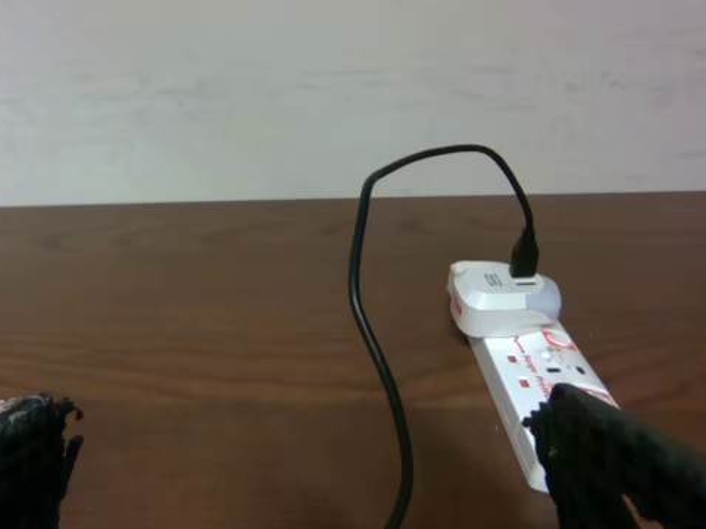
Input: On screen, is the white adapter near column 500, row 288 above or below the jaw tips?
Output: The white adapter near column 500, row 288 appears above the jaw tips in the image.
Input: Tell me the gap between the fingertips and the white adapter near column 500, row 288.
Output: Distance from the fingertips to the white adapter near column 500, row 288: 0.280 m.
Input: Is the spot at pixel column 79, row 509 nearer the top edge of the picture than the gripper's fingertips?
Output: No.
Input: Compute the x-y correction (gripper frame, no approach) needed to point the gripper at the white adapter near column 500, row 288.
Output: Move 0.145 m right and 0.084 m down.
